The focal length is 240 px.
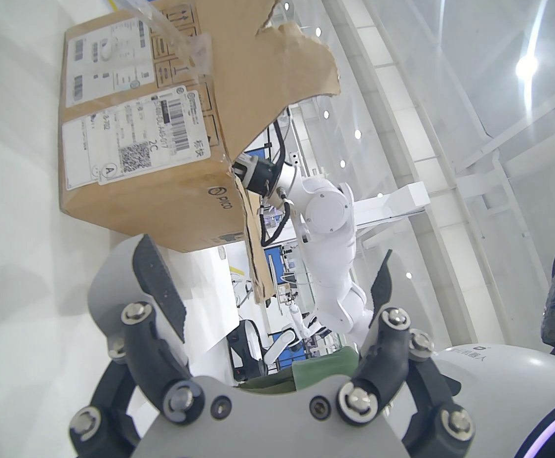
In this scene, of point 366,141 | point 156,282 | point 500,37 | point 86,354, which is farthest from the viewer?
point 366,141

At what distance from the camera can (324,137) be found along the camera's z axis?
7.046m

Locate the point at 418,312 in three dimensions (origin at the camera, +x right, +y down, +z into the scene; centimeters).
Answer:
(5.6, 3.3, 9.1)

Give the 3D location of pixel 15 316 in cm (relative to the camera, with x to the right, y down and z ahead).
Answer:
(-17.9, 5.9, 14.2)

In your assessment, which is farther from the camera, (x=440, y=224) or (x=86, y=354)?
(x=440, y=224)

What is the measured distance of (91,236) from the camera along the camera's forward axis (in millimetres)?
234

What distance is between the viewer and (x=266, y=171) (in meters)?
0.367

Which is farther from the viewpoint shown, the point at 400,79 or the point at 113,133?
the point at 400,79

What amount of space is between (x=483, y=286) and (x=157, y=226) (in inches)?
236.88

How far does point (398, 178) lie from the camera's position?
18.076 ft

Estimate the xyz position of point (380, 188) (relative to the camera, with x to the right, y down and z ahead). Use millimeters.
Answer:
(2500, -970, 5827)

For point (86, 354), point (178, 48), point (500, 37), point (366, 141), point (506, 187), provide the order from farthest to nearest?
point (366, 141) > point (506, 187) > point (500, 37) > point (178, 48) > point (86, 354)

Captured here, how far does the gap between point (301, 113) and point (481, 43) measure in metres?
4.468

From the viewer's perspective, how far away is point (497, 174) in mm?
4046

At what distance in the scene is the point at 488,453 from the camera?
0.719ft

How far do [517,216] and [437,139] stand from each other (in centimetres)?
210.3

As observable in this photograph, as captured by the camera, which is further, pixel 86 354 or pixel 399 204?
pixel 399 204

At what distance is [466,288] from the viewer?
446.5cm

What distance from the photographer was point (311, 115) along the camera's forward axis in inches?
282.41

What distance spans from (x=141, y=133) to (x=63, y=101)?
0.333 ft

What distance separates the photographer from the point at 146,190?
210 mm

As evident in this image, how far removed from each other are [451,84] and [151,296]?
607.3cm

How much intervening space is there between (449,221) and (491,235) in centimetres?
75.7
